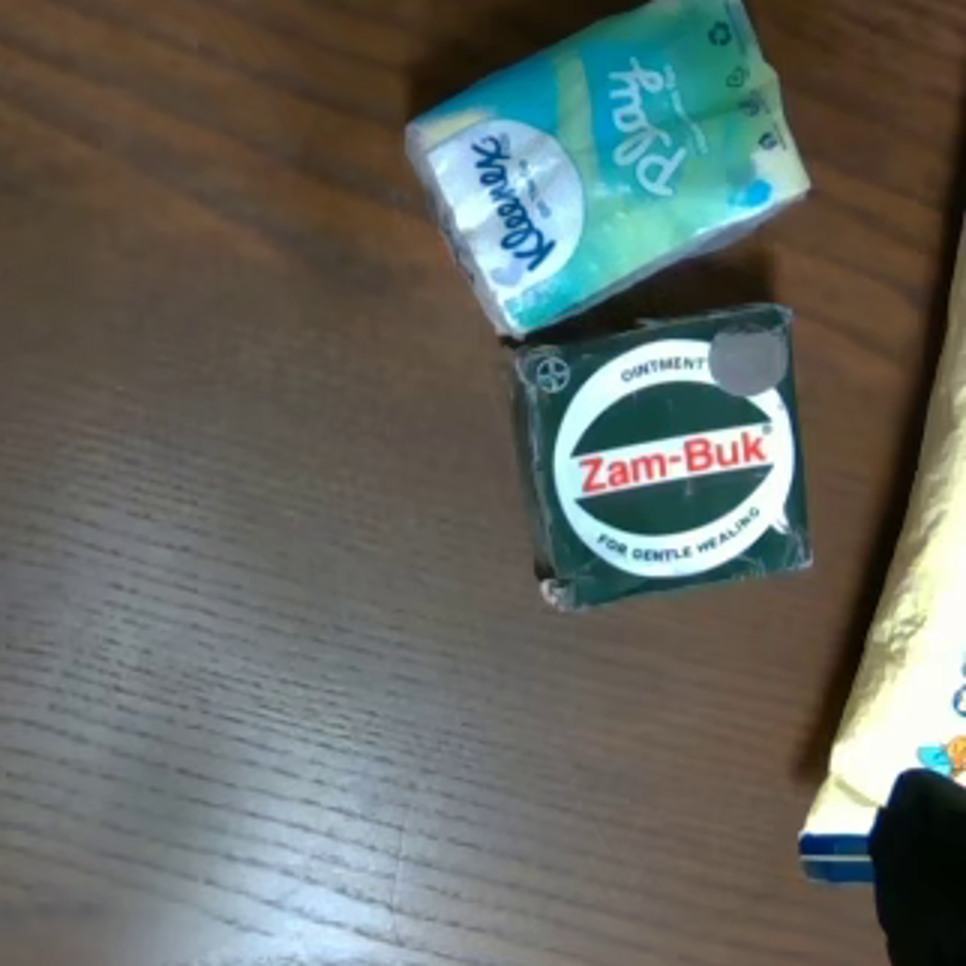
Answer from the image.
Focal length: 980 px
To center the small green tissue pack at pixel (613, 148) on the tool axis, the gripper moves 5 centimeters right and 5 centimeters up.
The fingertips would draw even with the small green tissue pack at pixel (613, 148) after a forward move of 14 centimeters.
